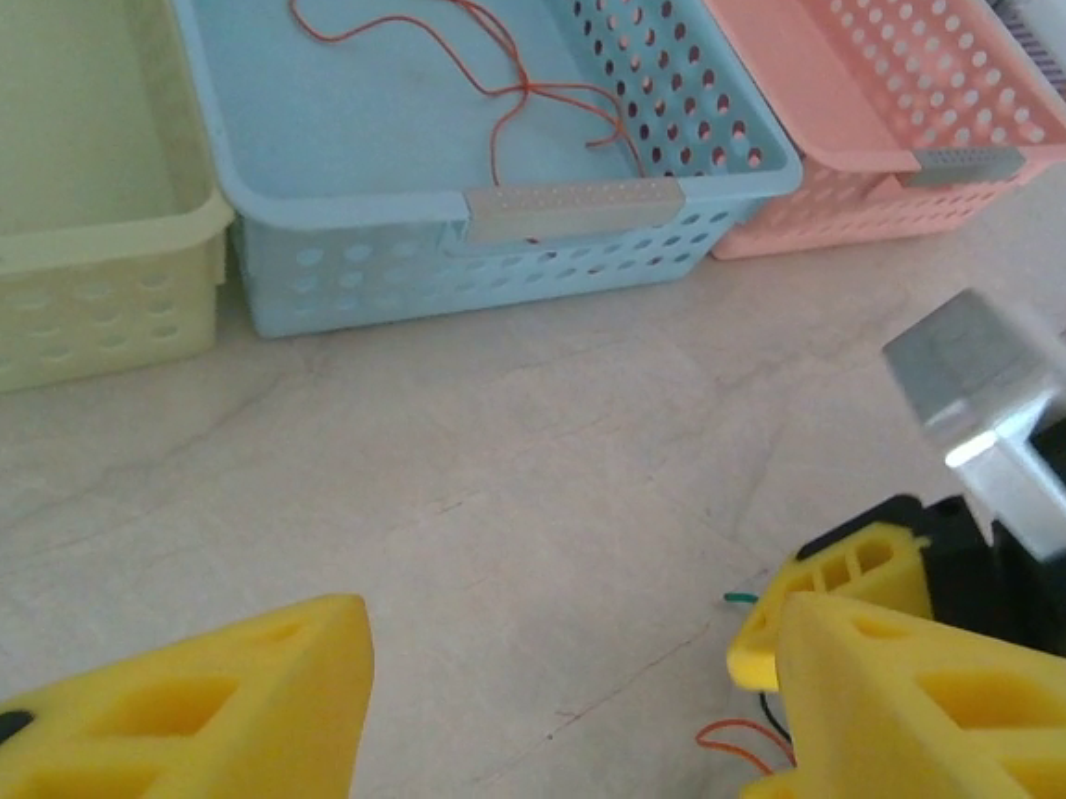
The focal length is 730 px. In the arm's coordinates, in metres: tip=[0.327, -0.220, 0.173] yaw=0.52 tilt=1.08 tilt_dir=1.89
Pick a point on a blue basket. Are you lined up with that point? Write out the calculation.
Blue basket: pixel (321, 132)
Spot straight below the gripper: (384, 748)
Gap right in the image: about -0.060 m
Gap up in the image: about 0.231 m
Image right, in the arm's axes = (cos(yaw), sin(yaw)) = (cos(0.52), sin(0.52)) = (0.868, 0.497)
Image up, in the arm's axes = (-sin(yaw), cos(yaw)) = (-0.497, 0.868)
Move = gap right * image right + gap up * image up = -0.060 * (0.868, 0.497) + 0.231 * (-0.497, 0.868) = (-0.167, 0.171) m
Goal = tip + move = (0.327, -0.220) + (-0.167, 0.171) = (0.160, -0.049) m
Distance to move = sqrt((-0.167)^2 + 0.171^2) = 0.239 m
Lined up (within 0.02 m)? 0.239 >= 0.02, so no
